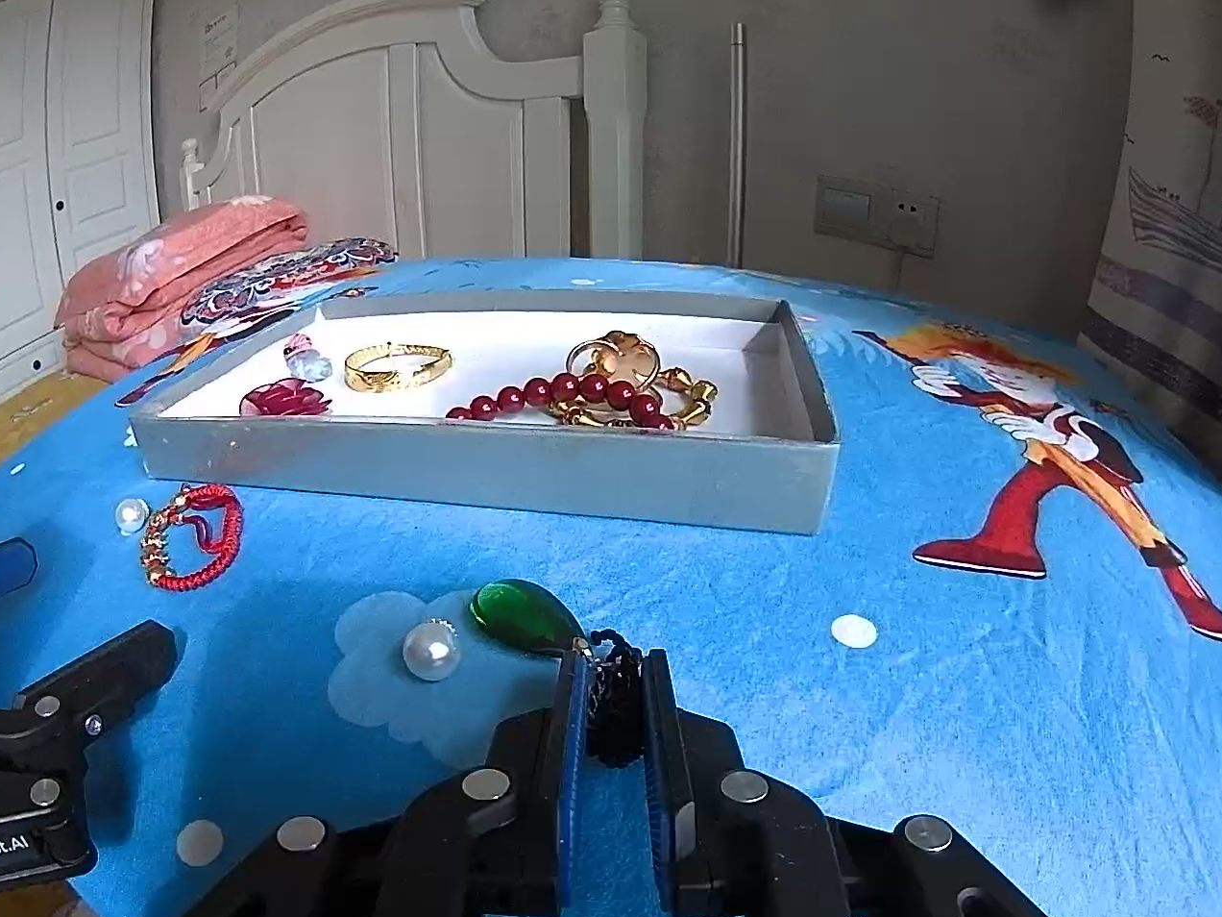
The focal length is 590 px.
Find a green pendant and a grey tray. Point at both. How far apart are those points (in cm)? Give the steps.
Green pendant: at (522, 614), depth ≈ 14.4 cm
Grey tray: at (501, 469), depth ≈ 18.1 cm
Gap across the image ≈ 4.1 cm
Depth gap = 18.1 - 14.4 = 3.7 cm
Total distance = sqrt(gap across the image^2 + depth gap^2) = sqrt(4.1^2 + 3.7^2) = 5.5 cm
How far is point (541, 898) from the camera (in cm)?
6.0
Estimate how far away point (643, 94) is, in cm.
71.0
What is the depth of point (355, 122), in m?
0.92
